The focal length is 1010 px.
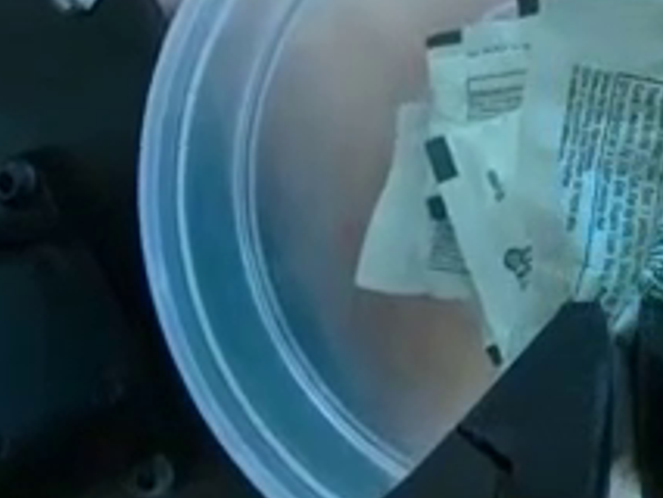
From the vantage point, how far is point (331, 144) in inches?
6.77

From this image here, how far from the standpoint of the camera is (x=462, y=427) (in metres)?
0.075

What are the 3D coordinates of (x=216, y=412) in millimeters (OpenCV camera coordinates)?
(-15, 22, 144)

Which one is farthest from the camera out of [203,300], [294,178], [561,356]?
[294,178]

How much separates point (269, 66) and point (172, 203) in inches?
0.98

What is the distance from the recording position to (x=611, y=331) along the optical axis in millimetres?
97

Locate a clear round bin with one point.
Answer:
[225, 191]

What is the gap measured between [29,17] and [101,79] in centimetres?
1.7

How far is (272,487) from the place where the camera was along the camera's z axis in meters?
0.143

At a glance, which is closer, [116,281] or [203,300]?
[203,300]

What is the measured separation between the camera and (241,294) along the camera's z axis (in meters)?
0.150

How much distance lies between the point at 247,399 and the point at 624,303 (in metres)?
0.062

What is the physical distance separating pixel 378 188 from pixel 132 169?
0.131ft

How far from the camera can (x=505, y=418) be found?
7.5 cm

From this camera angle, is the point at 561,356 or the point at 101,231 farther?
the point at 101,231

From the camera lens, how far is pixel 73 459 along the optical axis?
0.505 ft

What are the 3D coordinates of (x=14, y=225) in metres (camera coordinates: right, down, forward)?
(-0.051, -0.004, 0.174)

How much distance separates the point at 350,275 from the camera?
0.172 m
